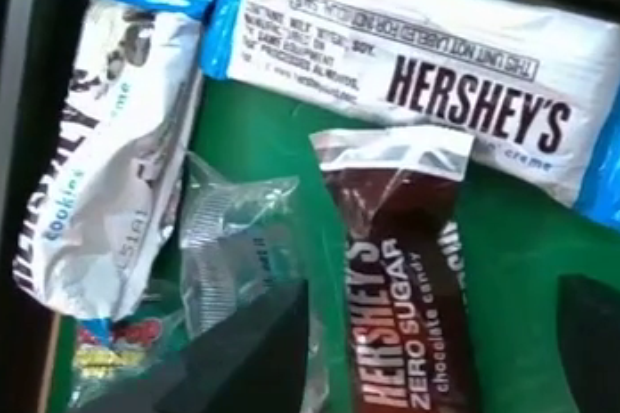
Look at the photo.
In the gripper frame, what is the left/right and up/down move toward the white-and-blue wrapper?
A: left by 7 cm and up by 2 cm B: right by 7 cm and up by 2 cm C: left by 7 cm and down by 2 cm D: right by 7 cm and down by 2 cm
A
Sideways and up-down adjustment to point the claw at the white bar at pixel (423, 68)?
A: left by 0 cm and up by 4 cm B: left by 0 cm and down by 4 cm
A
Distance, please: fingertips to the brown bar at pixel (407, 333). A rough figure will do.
1 cm
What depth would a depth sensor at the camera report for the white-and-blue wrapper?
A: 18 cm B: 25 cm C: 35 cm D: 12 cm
D
